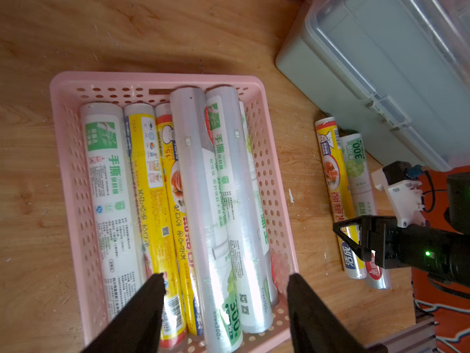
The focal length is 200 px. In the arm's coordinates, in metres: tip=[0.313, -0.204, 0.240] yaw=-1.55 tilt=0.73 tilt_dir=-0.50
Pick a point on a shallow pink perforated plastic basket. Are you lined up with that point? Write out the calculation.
Shallow pink perforated plastic basket: at (77, 88)
Spot straight below the gripper: (167, 232)
Offset right in the picture ≈ -0.103 m
Offset up in the picture ≈ 0.149 m
Picture right, in the arm's axes = (cos(yaw), sin(yaw)) = (cos(-1.55), sin(-1.55)) = (0.021, -1.000)
Picture up, in the arm's axes = (-sin(yaw), cos(yaw)) = (1.000, 0.021)
Move = offset right × picture right + offset up × picture up = -0.103 × (0.021, -1.000) + 0.149 × (1.000, 0.021) = (0.147, 0.106) m
New position = tip + move = (0.313, -0.204) + (0.147, 0.106) = (0.460, -0.098) m
Length of the move = √(0.147² + 0.106²) = 0.181 m
Lined up (within 0.02 m)? 0.181 ≥ 0.02, so no
